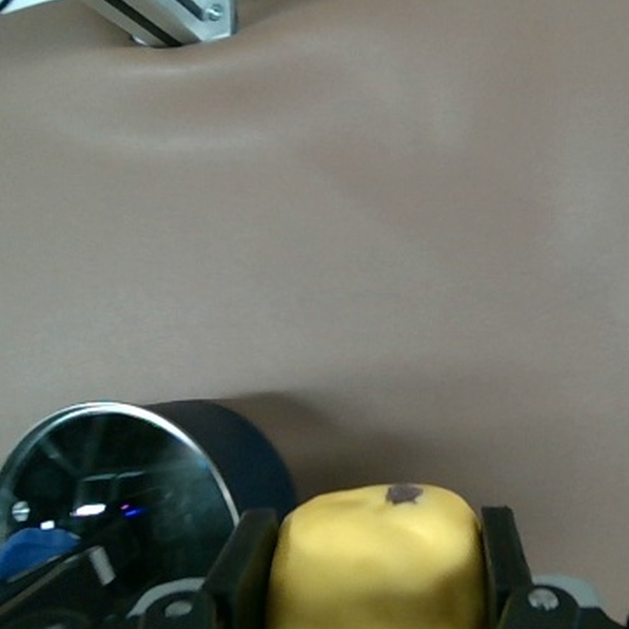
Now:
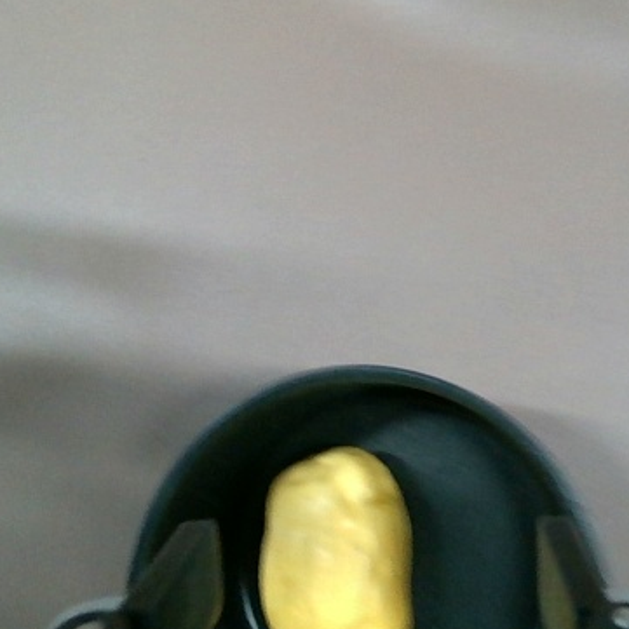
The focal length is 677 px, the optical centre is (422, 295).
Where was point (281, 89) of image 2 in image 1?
[36, 224]
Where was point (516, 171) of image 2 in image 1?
[200, 240]
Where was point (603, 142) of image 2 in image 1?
[252, 202]
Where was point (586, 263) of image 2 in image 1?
[259, 294]
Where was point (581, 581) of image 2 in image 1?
on the gripper
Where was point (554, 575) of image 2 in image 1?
on the gripper
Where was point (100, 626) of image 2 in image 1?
on the gripper
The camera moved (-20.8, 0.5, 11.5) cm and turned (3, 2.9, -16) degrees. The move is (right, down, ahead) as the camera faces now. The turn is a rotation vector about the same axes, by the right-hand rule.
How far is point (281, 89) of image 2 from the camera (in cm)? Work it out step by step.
In image 1: (36, 224)
Lens distortion: small
Without the rotation = (36, 224) rotated by (-3, -2.9, 16) degrees = (24, 147)
Disparity in x = 24 - 281 = -257 px
Pixels from centre = 24 - 422 = -398 px
Depth = (focal length * move right - pixels from centre * move ahead) / disparity = (677 * (-20.8) - (-398) * 11.5) / (-257) = (-14081.6 - (-4577)) / (-257) = -9504.6 / (-257) = 37.0 cm
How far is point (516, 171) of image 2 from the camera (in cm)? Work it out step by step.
In image 1: (200, 240)
Lens distortion: small
Without the rotation = (200, 240) rotated by (-3, -2.9, 16) degrees = (182, 210)
Disparity in x = 182 - 516 = -334 px
Pixels from centre = 182 - 422 = -240 px
Depth = (focal length * move right - pixels from centre * move ahead) / disparity = (677 * (-20.8) - (-240) * 11.5) / (-334) = (-14081.6 - (-2760)) / (-334) = -11321.6 / (-334) = 33.9 cm
